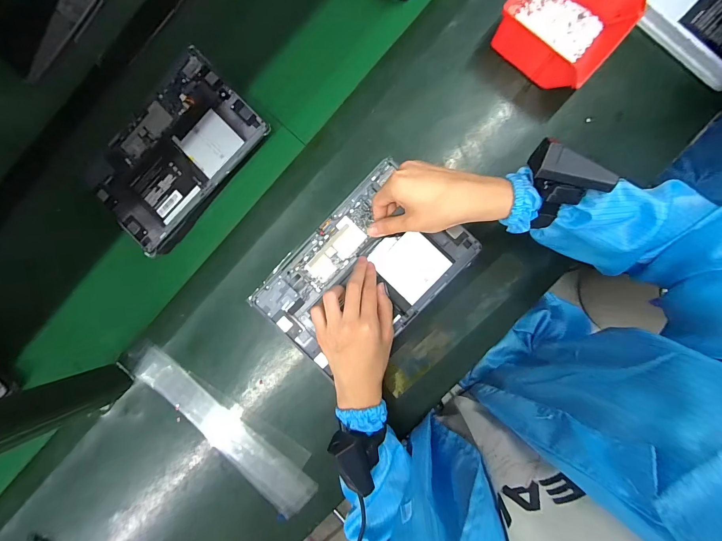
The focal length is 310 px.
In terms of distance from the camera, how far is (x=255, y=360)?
1.543 ft

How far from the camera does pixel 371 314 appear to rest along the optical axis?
34.4 cm

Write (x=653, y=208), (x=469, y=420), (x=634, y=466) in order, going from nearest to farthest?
(x=634, y=466)
(x=653, y=208)
(x=469, y=420)

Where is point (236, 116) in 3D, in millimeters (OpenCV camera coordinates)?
(-178, -220, 448)

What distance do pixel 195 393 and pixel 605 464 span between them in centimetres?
50.1

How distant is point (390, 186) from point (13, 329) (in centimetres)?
68.6

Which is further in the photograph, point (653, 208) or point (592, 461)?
point (653, 208)

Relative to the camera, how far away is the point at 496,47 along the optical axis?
1.391ft

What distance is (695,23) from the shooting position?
40.9 cm

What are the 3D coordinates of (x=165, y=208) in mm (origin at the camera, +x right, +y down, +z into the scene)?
(-283, -90, 455)

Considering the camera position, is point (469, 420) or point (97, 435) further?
point (97, 435)

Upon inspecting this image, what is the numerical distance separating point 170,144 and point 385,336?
1.344 feet

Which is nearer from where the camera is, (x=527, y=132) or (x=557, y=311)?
(x=527, y=132)

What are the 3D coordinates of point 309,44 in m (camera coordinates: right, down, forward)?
(-0.076, -0.336, 0.466)

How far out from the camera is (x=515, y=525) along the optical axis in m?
0.221

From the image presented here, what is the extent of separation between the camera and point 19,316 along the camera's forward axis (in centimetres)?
54.6

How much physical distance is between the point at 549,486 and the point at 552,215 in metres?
0.235

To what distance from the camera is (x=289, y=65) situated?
46.5cm

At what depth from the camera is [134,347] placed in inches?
18.90

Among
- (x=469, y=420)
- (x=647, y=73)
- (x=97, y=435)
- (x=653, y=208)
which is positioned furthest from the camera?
(x=97, y=435)

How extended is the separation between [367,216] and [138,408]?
465 millimetres

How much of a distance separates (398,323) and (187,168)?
37.2cm

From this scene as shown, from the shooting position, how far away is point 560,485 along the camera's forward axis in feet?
0.779
